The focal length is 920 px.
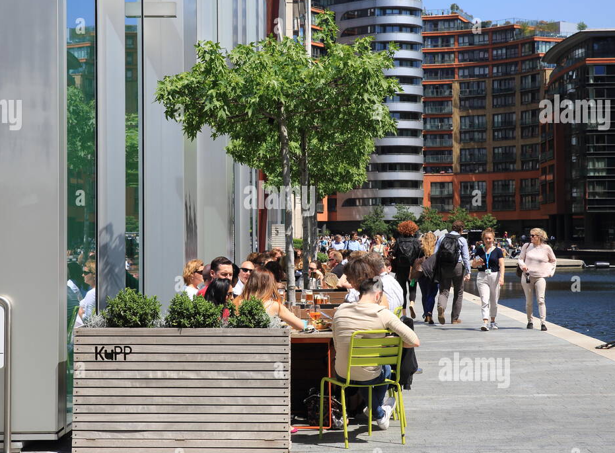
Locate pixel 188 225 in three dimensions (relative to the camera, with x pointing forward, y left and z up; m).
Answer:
(13.04, 1.68, 0.02)

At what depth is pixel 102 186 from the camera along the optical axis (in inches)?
330

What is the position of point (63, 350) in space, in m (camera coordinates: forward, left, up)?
(6.94, 1.85, -0.93)

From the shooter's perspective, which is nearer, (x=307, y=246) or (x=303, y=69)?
(x=303, y=69)

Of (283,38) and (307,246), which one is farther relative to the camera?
(307,246)

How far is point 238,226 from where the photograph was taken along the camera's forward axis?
75.8 feet

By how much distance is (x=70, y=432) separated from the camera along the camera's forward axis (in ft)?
24.0

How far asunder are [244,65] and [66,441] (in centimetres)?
533

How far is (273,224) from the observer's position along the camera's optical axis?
46.3 m

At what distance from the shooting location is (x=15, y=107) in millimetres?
6796

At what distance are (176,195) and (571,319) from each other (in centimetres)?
1402

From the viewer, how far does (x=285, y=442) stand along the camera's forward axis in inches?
260

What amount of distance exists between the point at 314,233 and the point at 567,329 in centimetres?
1077

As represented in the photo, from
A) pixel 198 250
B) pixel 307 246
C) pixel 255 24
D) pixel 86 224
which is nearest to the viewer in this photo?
pixel 86 224

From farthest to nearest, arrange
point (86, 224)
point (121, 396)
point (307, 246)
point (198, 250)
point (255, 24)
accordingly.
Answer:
point (255, 24), point (307, 246), point (198, 250), point (86, 224), point (121, 396)

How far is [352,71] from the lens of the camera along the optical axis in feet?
35.2

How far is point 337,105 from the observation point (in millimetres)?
11107

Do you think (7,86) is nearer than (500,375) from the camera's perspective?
Yes

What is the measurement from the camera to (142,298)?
6812 mm

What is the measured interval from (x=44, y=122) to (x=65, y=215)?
72cm

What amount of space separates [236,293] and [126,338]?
15.6ft

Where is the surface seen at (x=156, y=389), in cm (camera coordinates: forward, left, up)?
(658, 108, -116)

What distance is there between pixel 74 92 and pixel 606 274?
47069 millimetres
